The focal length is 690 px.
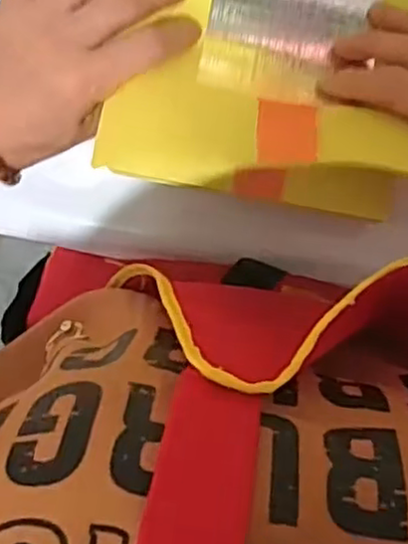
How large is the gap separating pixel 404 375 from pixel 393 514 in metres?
0.071

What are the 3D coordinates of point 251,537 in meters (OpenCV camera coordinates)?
(0.012, 0.063, 0.176)

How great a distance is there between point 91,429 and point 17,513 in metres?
0.025

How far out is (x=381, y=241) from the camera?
41.7cm

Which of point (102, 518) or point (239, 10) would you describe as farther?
point (239, 10)

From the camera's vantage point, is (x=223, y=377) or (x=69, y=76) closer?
(x=223, y=377)

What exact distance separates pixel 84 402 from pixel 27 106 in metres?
0.165

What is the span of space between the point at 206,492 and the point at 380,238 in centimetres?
27.4

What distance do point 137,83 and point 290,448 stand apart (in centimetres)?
19.0

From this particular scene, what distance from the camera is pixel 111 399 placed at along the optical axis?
0.647 ft

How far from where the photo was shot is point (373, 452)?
7.55 inches

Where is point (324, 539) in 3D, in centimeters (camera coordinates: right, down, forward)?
(3.0, 6.4, 17.7)

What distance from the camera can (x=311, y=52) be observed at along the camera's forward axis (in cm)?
34.3

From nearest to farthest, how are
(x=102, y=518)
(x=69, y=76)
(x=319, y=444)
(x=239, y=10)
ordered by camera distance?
(x=102, y=518), (x=319, y=444), (x=69, y=76), (x=239, y=10)

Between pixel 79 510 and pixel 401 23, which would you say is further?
pixel 401 23

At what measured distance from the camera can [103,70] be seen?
31.0 cm

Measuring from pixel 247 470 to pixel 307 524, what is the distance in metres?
0.019

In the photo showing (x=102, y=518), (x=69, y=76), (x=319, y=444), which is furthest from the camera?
(x=69, y=76)

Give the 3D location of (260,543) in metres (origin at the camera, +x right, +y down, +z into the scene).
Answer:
(0.014, 0.064, 0.176)

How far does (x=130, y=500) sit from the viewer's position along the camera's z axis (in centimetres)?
17.7

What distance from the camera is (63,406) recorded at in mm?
195

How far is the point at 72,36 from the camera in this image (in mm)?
303

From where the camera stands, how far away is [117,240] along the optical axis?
1.447ft
